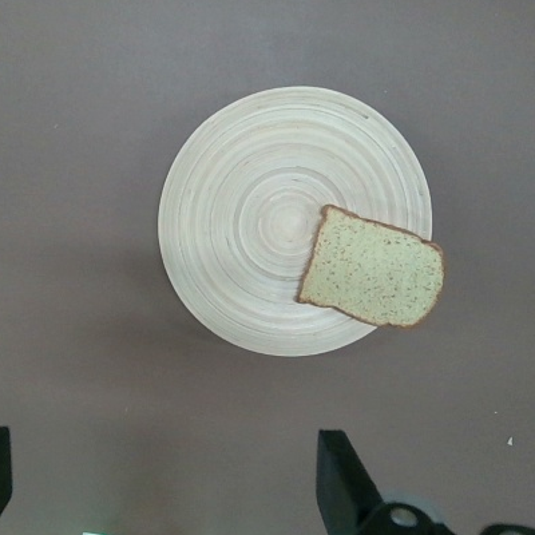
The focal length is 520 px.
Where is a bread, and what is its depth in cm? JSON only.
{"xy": [372, 269], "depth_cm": 55.9}
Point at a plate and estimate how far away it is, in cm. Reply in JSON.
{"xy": [256, 238], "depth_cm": 59.7}
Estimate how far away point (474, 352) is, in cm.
61.8
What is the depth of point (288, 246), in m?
0.597
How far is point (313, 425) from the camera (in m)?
0.647
